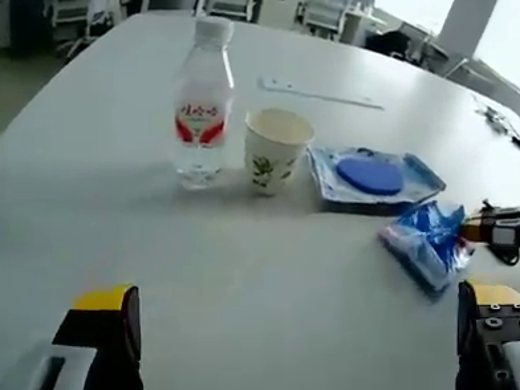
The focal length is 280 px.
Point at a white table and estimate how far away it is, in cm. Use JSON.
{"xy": [104, 240], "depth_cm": 21.3}
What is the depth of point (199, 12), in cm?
169.5
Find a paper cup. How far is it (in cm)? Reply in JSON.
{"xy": [276, 150], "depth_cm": 27.1}
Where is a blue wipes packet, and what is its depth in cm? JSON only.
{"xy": [429, 240], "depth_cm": 28.7}
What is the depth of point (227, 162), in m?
0.344
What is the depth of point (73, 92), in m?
0.372
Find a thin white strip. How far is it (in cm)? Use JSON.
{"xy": [323, 94], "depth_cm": 58.9}
